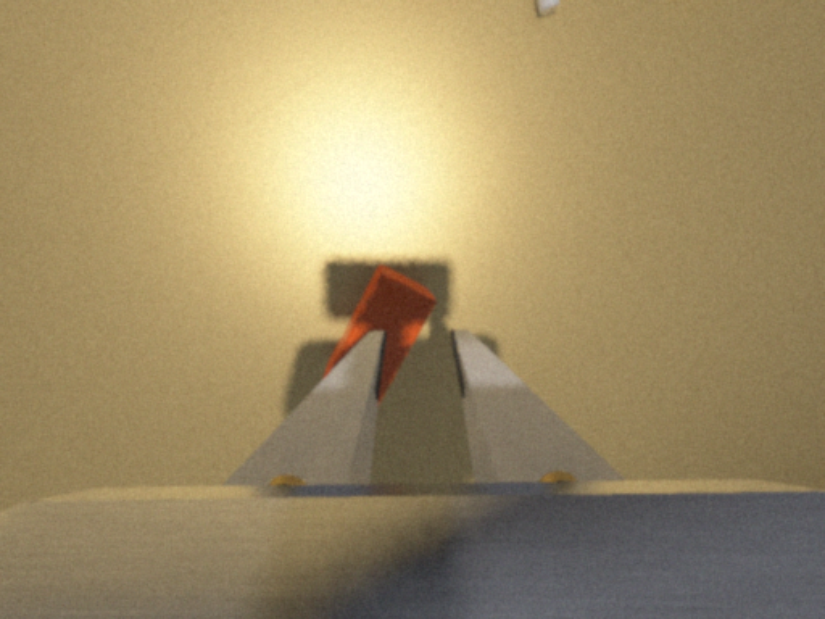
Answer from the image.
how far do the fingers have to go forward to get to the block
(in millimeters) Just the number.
49
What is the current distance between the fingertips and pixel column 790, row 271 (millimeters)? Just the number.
296
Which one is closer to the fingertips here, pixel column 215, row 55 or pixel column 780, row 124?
pixel column 215, row 55
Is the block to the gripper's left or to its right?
left
